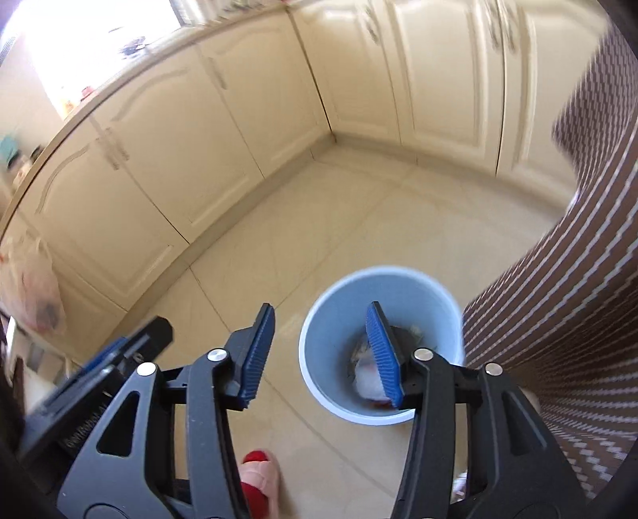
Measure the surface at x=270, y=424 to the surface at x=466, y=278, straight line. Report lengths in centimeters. 63.9 centimeters
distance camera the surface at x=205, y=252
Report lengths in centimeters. 97.6 centimeters
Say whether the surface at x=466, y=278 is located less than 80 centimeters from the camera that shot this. Yes
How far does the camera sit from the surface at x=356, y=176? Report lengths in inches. 38.5 inches
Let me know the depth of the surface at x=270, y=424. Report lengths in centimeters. 49.2 centimeters
